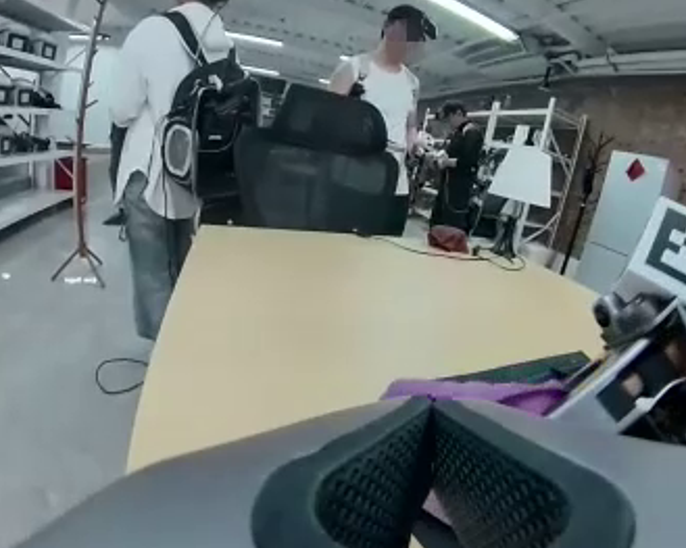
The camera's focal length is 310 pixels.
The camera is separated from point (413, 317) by 49cm.
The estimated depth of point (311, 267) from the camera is 64cm.
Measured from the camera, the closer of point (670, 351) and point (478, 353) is point (670, 351).
